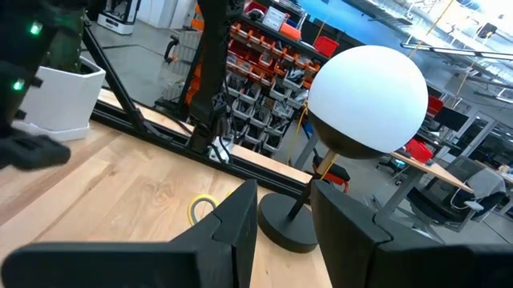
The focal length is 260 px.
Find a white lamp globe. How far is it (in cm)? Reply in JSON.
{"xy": [367, 97], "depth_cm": 39.9}
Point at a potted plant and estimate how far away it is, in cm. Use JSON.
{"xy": [58, 105], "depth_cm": 44.9}
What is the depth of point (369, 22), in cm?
427.3
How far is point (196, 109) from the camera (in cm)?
58.8
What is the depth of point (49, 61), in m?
0.439
